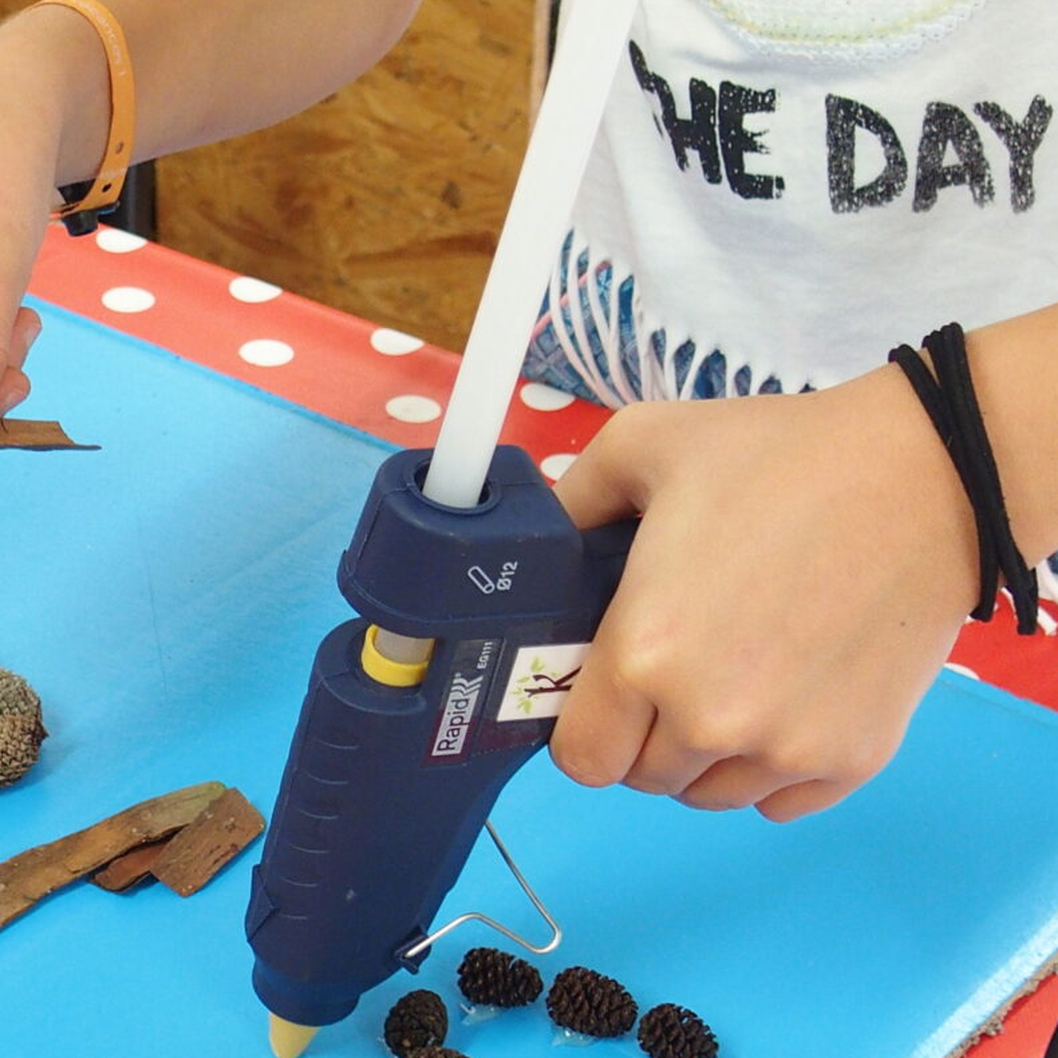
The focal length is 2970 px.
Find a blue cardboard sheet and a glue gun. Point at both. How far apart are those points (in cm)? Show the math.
Blue cardboard sheet: at (145, 714), depth ≈ 82.9 cm
Glue gun: at (415, 722), depth ≈ 66.9 cm
Gap across the image ≈ 6.5 cm
Depth gap = 82.9 − 66.9 = 16.0 cm
Straight-line distance = √(gap across the image² + depth gap²) = √(6.5² + 16.0²) = 17.3 cm
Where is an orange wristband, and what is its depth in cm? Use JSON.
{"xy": [118, 106], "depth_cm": 90.9}
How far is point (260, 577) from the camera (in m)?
0.883
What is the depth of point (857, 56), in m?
0.903
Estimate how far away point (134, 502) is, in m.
0.915
